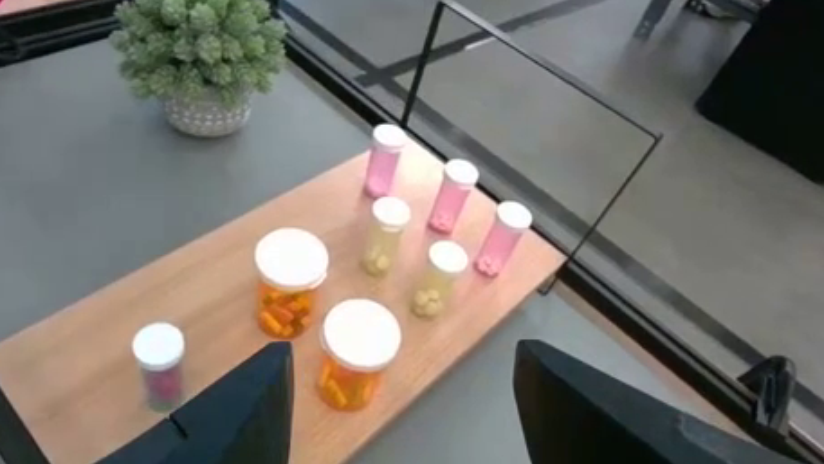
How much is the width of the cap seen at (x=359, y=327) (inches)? 2 in.
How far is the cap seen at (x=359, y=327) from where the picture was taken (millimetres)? 338 mm.
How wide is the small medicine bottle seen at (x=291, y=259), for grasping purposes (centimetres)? 4 cm.
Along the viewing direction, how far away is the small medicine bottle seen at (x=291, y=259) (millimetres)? 356 mm.
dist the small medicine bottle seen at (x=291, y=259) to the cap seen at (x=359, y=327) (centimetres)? 6 cm.
